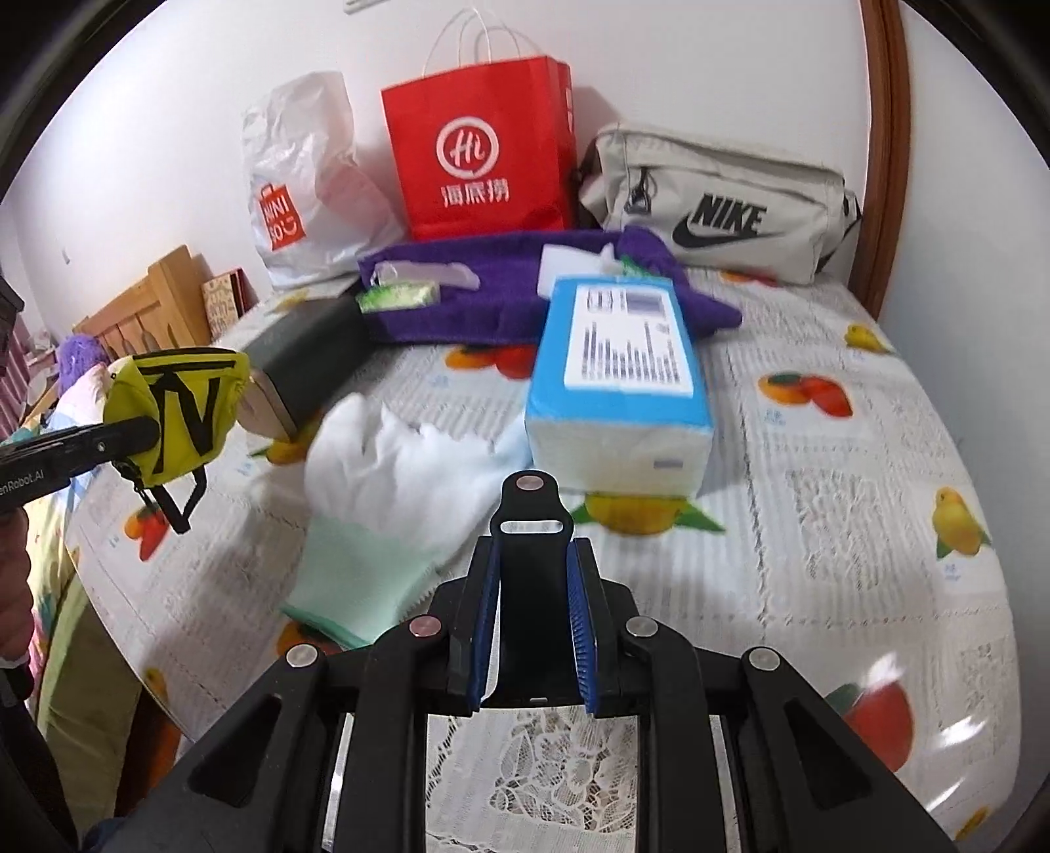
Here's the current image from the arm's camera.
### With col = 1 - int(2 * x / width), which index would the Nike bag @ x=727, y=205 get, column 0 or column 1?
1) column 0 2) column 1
1

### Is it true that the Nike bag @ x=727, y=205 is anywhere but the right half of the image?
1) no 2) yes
1

